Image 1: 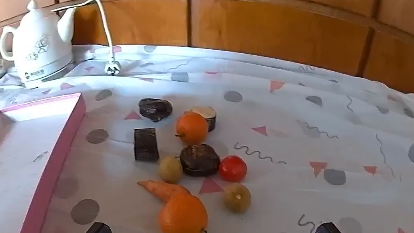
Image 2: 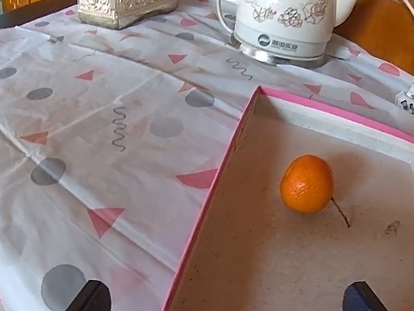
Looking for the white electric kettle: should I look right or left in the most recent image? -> right
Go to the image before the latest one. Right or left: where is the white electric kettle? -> left
